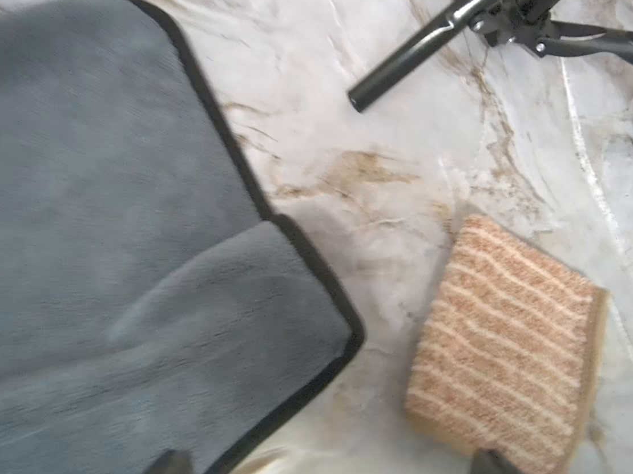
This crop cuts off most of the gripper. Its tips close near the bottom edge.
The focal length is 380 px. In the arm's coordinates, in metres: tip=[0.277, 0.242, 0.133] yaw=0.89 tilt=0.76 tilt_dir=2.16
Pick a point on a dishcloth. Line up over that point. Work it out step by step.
Dishcloth: pixel (0, 235)
Where the gripper would land: (274, 408)
Offset right in the image ≈ -0.134 m
Offset up in the image ≈ 0.075 m
Image right, in the arm's axes = (cos(yaw), sin(yaw)) = (cos(0.89), sin(0.89)) = (0.629, 0.777)
Image up, in the arm's axes = (-sin(yaw), cos(yaw)) = (-0.777, 0.629)
Move = offset right × image right + offset up × image up = -0.134 × (0.629, 0.777) + 0.075 × (-0.777, 0.629) = (-0.143, -0.057) m
Target = tip + move = (0.277, 0.242) + (-0.143, -0.057) = (0.134, 0.185) m
Length of the move = √((-0.143)² + (-0.057)²) = 0.154 m
Lined up to begin with (within 0.02 m)? 0.154 ≥ 0.02, so no
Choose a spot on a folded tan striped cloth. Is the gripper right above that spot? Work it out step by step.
Folded tan striped cloth: pixel (500, 336)
Where the gripper would land: (274, 408)
Offset right in the image ≈ 0.135 m
Offset up in the image ≈ 0.038 m
Image right, in the arm's axes = (cos(yaw), sin(yaw)) = (cos(0.89), sin(0.89)) = (0.629, 0.777)
Image up, in the arm's axes = (-sin(yaw), cos(yaw)) = (-0.777, 0.629)
Move = offset right × image right + offset up × image up = 0.135 × (0.629, 0.777) + 0.038 × (-0.777, 0.629) = (0.055, 0.129) m
Target = tip + move = (0.277, 0.242) + (0.055, 0.129) = (0.332, 0.371) m
Length of the move = √(0.055² + 0.129²) = 0.140 m
Lined up (within 0.02 m)? 0.140 ≥ 0.02, so no
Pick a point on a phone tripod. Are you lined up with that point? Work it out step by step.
Phone tripod: pixel (564, 31)
Where the gripper would land: (274, 408)
Offset right in the image ≈ 0.205 m
Offset up in the image ≈ 0.252 m
Image right, in the arm's axes = (cos(yaw), sin(yaw)) = (cos(0.89), sin(0.89)) = (0.629, 0.777)
Image up, in the arm's axes = (-sin(yaw), cos(yaw)) = (-0.777, 0.629)
Move = offset right × image right + offset up × image up = 0.205 × (0.629, 0.777) + 0.252 × (-0.777, 0.629) = (-0.067, 0.318) m
Target = tip + move = (0.277, 0.242) + (-0.067, 0.318) = (0.210, 0.560) m
Length of the move = √((-0.067)² + 0.318²) = 0.325 m
Lined up (within 0.02 m)? 0.325 ≥ 0.02, so no
